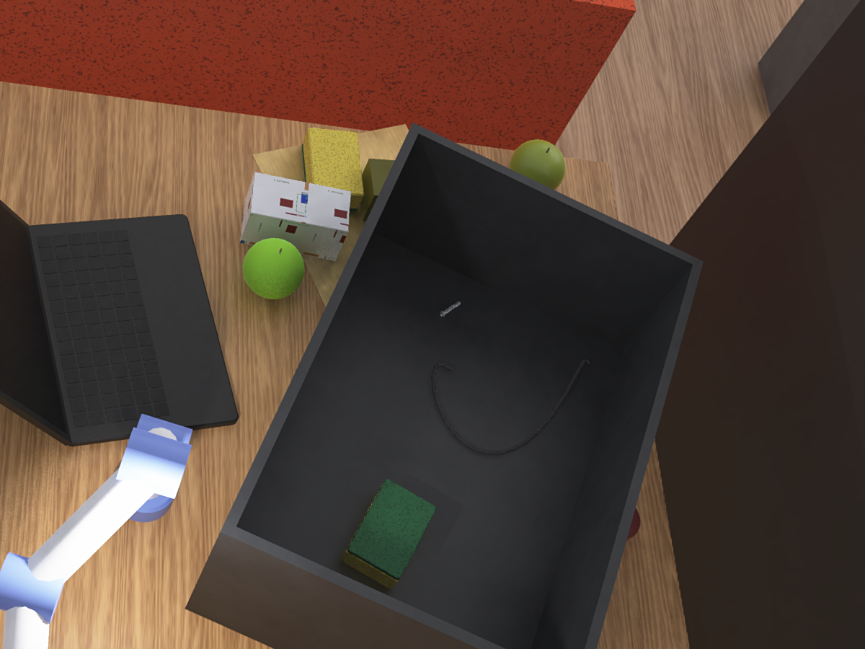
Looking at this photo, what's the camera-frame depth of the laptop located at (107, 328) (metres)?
1.75m
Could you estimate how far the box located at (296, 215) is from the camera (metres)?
1.85m
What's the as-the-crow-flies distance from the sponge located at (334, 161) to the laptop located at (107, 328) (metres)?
0.39m
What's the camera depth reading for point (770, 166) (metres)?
2.09m
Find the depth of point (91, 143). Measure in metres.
1.90m
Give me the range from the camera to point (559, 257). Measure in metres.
1.87m
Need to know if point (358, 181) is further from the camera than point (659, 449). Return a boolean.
false
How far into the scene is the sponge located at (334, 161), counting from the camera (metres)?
1.95m
